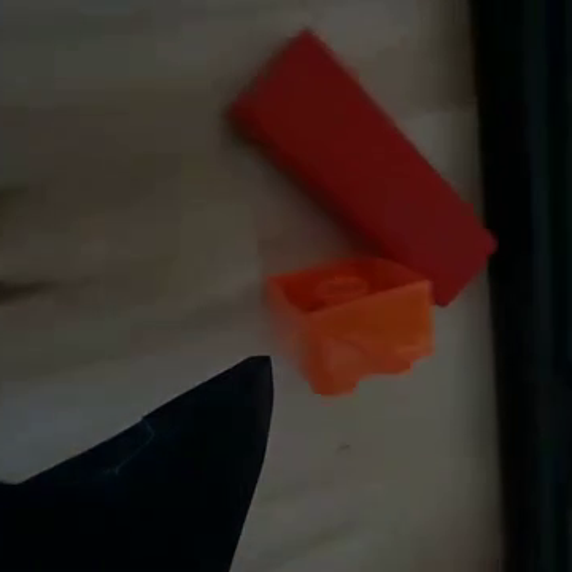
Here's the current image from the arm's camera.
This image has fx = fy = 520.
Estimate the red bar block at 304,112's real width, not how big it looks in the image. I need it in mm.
Looks like 25 mm.

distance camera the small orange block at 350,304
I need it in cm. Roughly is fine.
Looks like 11 cm.

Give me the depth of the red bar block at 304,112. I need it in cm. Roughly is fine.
Approximately 11 cm.

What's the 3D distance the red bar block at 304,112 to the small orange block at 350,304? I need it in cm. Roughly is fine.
Just about 4 cm.

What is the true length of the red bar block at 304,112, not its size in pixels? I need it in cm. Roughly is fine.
Somewhere around 7 cm.

